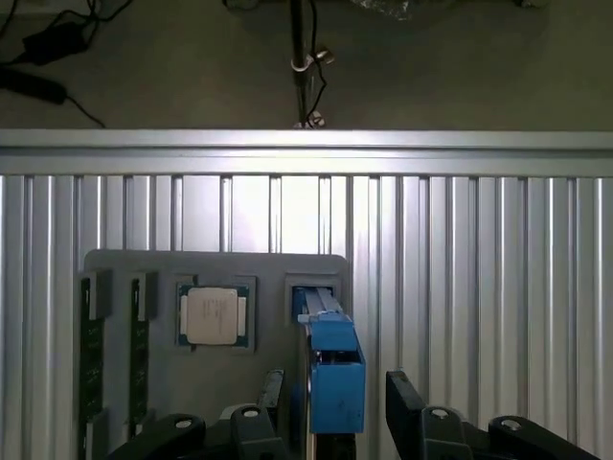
I need the actual distance from pixel column 388, row 243 to pixel column 189, row 208, not the on-screen one. Answer in inches. Leave out the unit.
6.3

Measure pixel column 121, row 225 to pixel column 200, row 158, straight line. Answer in inches. Leave out the unit.
3.3

Distance of pixel column 61, row 185 from the lens in inches? Leave out the unit.
11.8

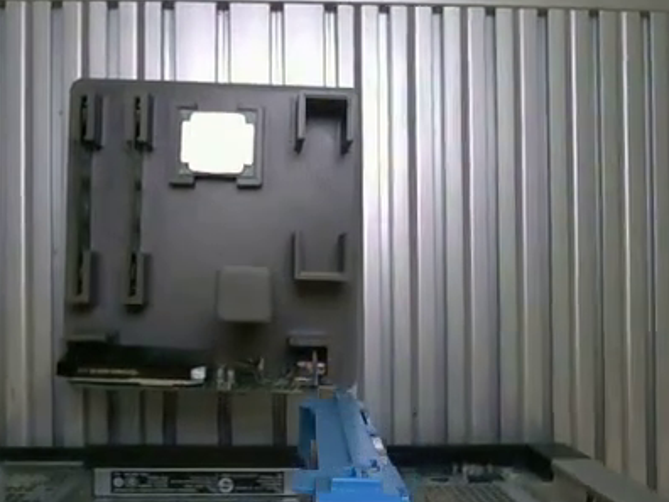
I need the actual distance from pixel column 154, row 458 to pixel column 237, row 27, not the on-screen one. Answer in inches. Leave out the unit.
12.3

Measure pixel column 233, row 151 to pixel column 620, row 247, straight line. Answer in inches. Leave out the unit.
11.6

Distance of pixel column 620, row 247 from the lens in inches? Leave out the unit.
19.9

